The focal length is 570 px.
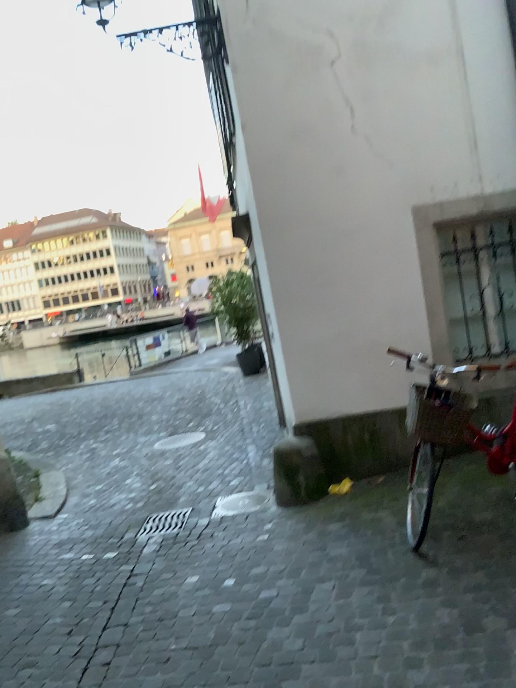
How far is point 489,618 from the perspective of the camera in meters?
2.44

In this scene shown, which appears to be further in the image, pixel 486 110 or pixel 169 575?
pixel 486 110

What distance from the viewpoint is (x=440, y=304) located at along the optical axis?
4.69m

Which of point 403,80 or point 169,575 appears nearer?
point 169,575

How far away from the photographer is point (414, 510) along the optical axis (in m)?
3.03

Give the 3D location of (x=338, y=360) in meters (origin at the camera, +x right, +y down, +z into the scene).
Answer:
(0.67, 0.19, 4.72)

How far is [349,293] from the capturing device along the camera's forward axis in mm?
4648

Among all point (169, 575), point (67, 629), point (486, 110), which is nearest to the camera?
point (67, 629)

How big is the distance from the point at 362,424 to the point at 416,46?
3027 mm

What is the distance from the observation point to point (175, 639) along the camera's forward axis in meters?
2.82

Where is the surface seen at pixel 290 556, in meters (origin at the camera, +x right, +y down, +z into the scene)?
(0.20, 1.34, 3.50)

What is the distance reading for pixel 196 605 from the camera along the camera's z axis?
3.13 meters

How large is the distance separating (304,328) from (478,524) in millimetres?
2008

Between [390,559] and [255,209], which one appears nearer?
[390,559]

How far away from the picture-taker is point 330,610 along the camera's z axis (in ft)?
9.05

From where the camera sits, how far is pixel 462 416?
3.03 m

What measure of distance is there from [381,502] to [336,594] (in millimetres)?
1307

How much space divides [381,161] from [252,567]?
10.3 feet

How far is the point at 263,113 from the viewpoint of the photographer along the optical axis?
4531 millimetres

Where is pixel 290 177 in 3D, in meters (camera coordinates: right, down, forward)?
(0.27, -1.27, 4.57)

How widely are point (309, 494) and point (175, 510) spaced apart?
1.26 metres

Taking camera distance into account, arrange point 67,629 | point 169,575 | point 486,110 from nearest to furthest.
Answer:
point 67,629
point 169,575
point 486,110

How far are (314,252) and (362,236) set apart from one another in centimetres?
40
